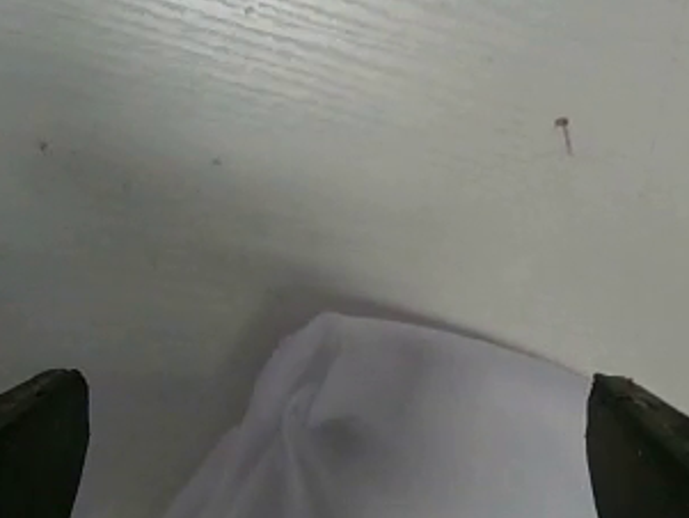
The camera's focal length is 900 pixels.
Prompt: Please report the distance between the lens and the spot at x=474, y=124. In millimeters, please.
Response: 218 mm

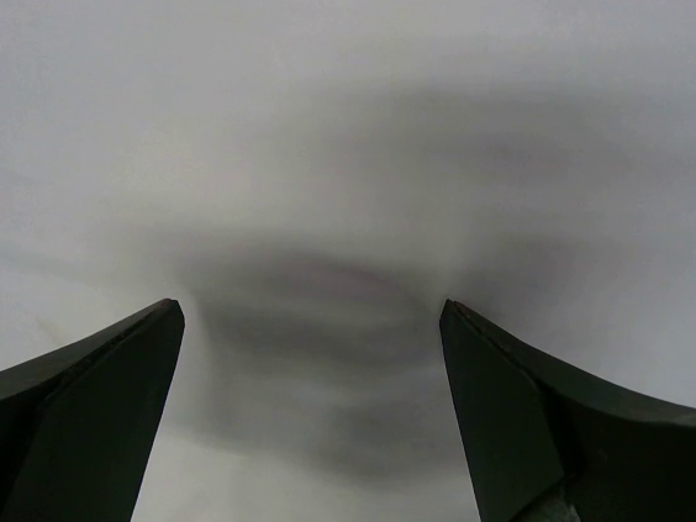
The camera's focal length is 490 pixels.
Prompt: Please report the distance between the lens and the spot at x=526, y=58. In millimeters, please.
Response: 126 mm

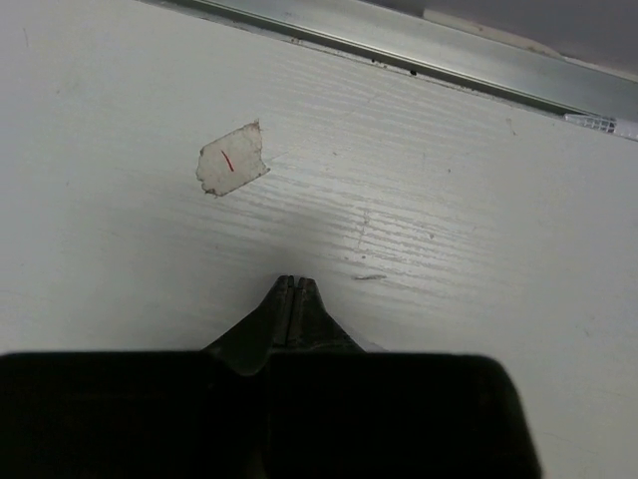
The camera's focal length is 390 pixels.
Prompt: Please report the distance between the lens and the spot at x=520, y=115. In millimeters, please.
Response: 150 mm

